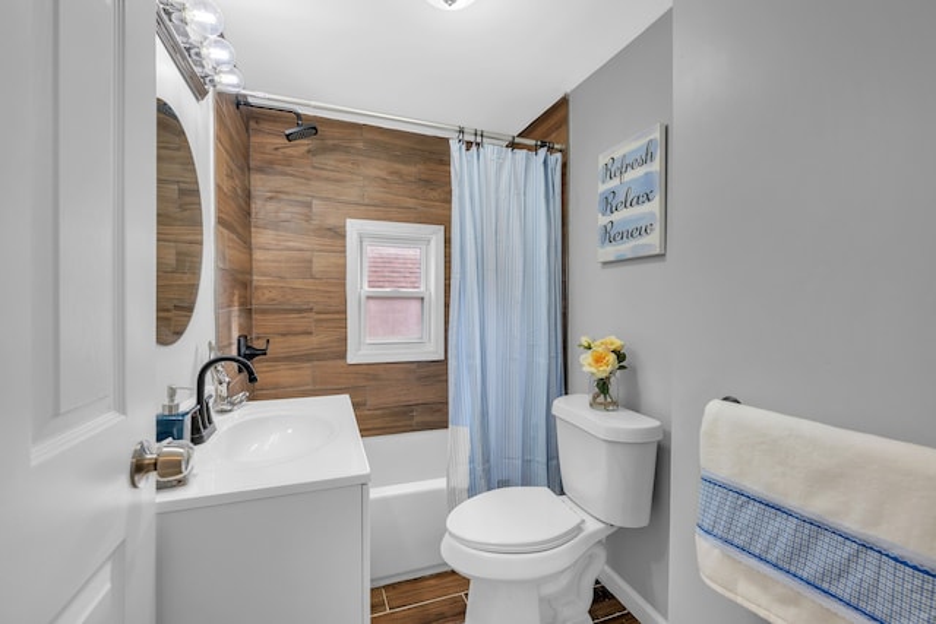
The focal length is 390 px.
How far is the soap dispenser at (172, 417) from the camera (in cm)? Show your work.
Edge pixels: (179, 386), (171, 440)
Physical span ≈ 15.3 cm
Span in pixels = √((179 - 171)² + (440 - 386)²) = 55 px
Depth = focal length × physical span / span in pixels = 390 × 15.3 / 55 = 108.5 cm
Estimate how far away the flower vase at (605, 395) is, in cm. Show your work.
Edge pixels: (608, 376), (608, 411)
Physical span ≈ 14.5 cm
Span in pixels = 411 - 376 = 35 px
Depth = focal length × physical span / span in pixels = 390 × 14.5 / 35 = 161.6 cm
